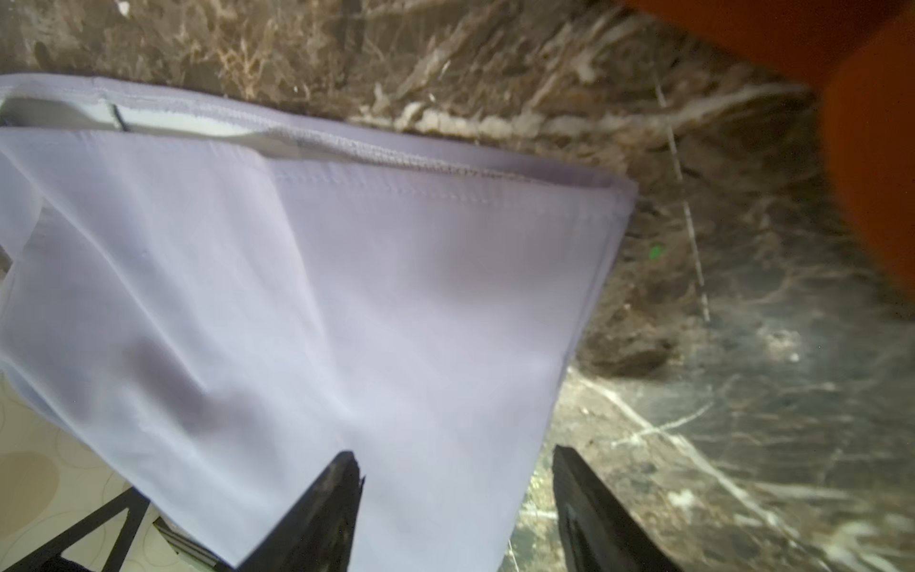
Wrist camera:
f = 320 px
> How much should the hand move in the plane perpendicular to the gripper's axis to point right at the cloth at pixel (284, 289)?
[A] left by 2.8 inches and up by 1.1 inches
[B] left by 2.8 inches and down by 1.1 inches
[C] right by 2.8 inches and down by 1.1 inches
[D] right by 2.8 inches and up by 1.1 inches
[A] left by 2.8 inches and up by 1.1 inches
> From the fingertips, how far forward (along the gripper axis) is the cloth?
[A] 1.3 inches
[B] 3.6 inches
[C] 6.0 inches
[D] 2.2 inches
[D] 2.2 inches
